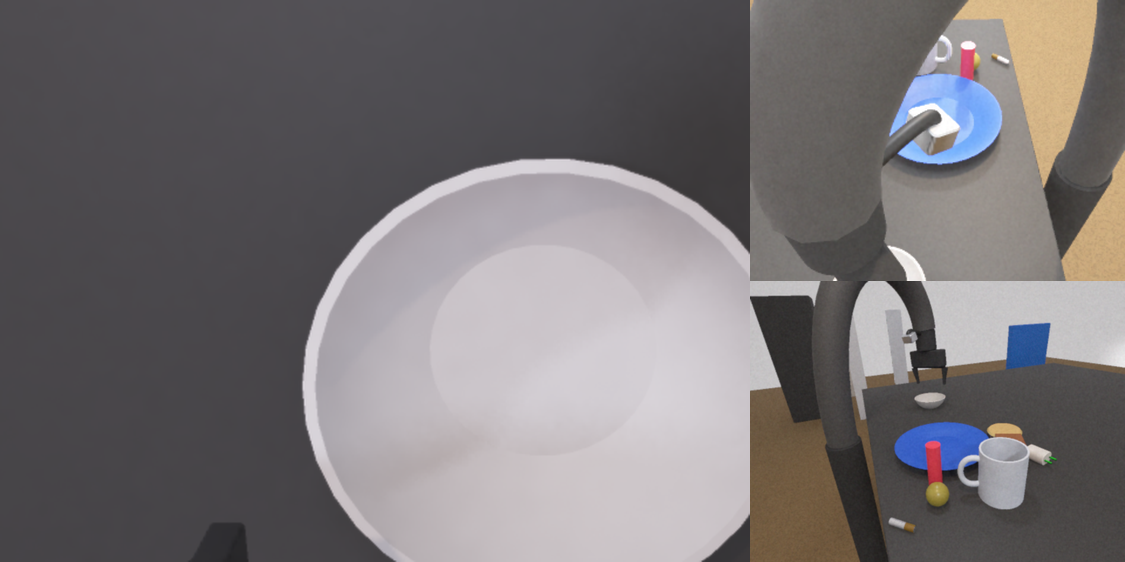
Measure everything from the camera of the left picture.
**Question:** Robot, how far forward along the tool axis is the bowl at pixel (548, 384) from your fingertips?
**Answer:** Roughly 8.3 centimetres.

